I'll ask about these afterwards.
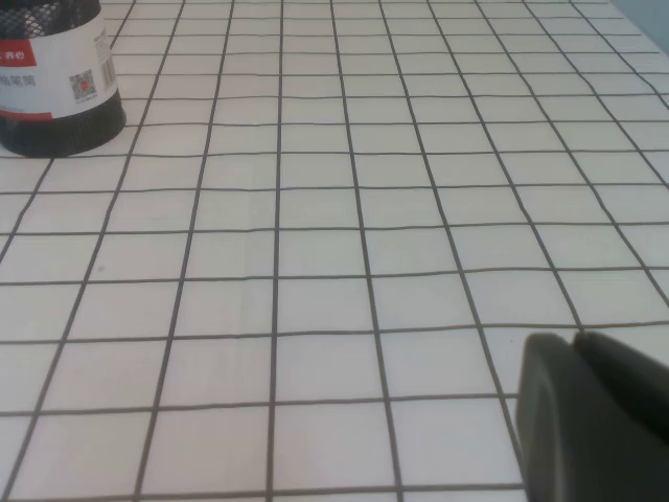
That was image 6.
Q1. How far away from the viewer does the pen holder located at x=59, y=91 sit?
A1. Estimated at 0.382 m.

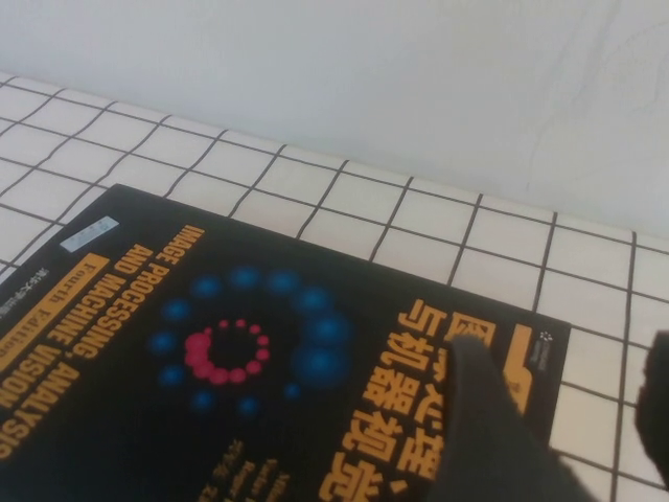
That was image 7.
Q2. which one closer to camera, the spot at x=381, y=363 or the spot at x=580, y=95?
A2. It's the spot at x=381, y=363.

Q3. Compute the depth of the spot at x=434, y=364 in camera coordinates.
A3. Approximately 0.282 m.

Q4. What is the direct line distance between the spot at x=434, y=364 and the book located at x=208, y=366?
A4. Best guess: 0.100 m.

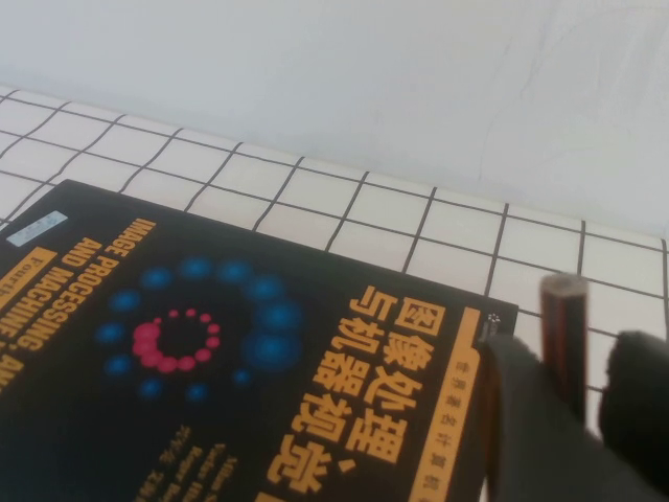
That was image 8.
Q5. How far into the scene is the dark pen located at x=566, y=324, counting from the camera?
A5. Somewhere near 0.095 m.

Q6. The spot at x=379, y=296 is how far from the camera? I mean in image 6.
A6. Looks like 0.312 m.

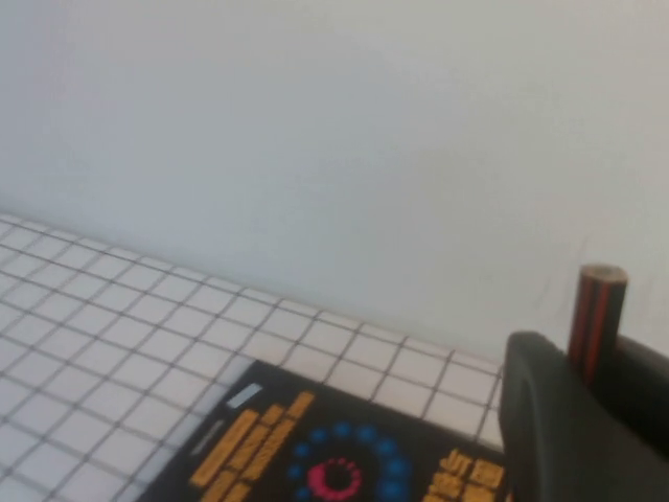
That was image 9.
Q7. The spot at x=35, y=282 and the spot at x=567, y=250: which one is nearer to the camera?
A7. That's the spot at x=567, y=250.

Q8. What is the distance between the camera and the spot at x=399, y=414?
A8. 0.516 m from the camera.

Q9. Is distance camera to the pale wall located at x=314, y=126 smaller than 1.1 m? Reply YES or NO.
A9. YES

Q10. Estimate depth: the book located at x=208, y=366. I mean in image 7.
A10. 0.280 m, roughly.

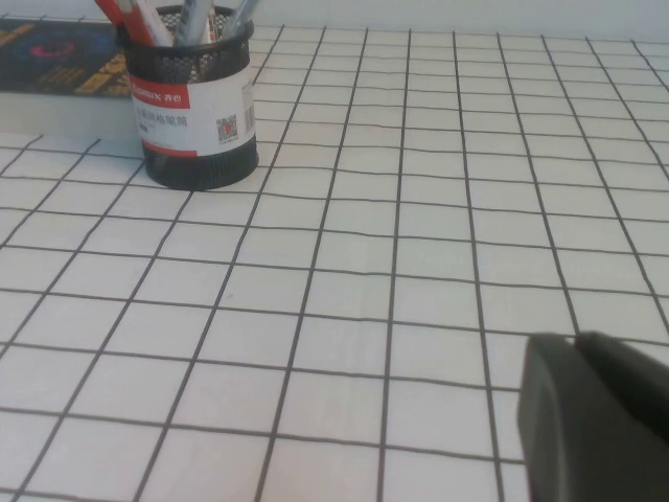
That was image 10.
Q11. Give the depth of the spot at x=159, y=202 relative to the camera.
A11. Its depth is about 0.429 m.

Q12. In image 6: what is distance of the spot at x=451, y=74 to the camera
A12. Estimated at 0.500 m.

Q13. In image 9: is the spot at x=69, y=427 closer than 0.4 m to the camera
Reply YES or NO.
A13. NO

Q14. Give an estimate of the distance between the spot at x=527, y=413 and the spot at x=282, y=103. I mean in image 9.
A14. Around 0.505 m.

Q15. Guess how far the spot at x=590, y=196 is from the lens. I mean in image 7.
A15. It's 0.397 m away.

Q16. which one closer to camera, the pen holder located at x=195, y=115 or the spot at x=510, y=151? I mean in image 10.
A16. The pen holder located at x=195, y=115.

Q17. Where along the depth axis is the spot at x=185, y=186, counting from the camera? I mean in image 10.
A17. 0.440 m or so.

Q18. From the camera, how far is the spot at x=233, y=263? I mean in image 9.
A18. Somewhere near 0.708 m.

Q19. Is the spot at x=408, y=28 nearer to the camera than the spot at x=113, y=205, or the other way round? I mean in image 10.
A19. The closer one is the spot at x=113, y=205.

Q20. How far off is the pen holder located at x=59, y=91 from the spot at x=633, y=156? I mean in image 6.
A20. Close to 0.363 m.

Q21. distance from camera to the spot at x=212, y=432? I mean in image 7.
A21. I'd estimate 0.256 m.

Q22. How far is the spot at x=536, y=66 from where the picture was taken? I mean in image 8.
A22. 0.360 m.

